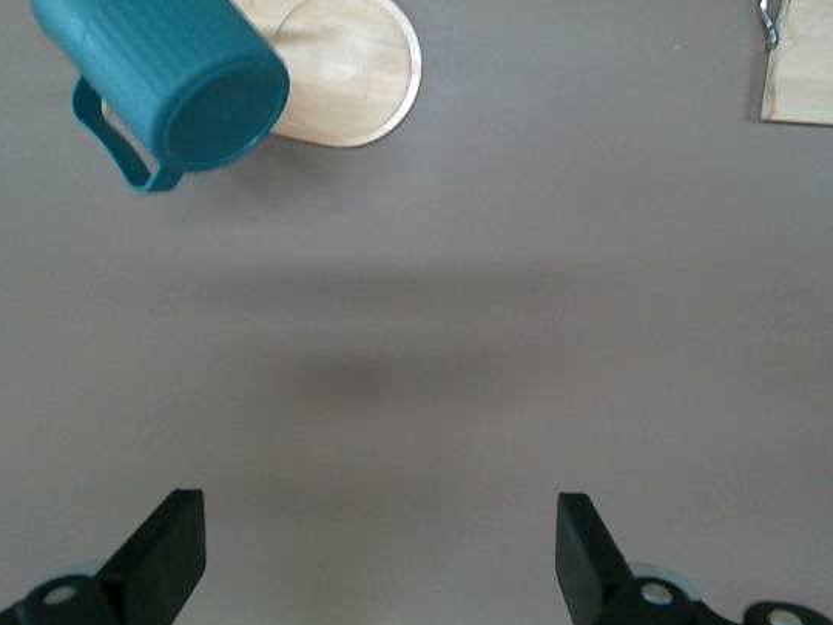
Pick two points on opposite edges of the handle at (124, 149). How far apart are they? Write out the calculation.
True size ≈ 7.1 cm
Edge pixels: (73, 99), (167, 190)
Apparent size = √((167 - 73)² + (190 - 99)²) = 131 px
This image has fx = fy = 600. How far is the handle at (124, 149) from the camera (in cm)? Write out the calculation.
Distance = focal length · true size / apparent size = 600 · 7.1 / 131 = 32.5 cm
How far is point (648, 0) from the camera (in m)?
0.515
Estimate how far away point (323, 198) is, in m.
0.536
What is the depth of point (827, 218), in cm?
56.2
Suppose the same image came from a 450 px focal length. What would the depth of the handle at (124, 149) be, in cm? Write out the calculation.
Distance = focal length · true size / apparent size = 450 · 7.1 / 131 = 24.4 cm
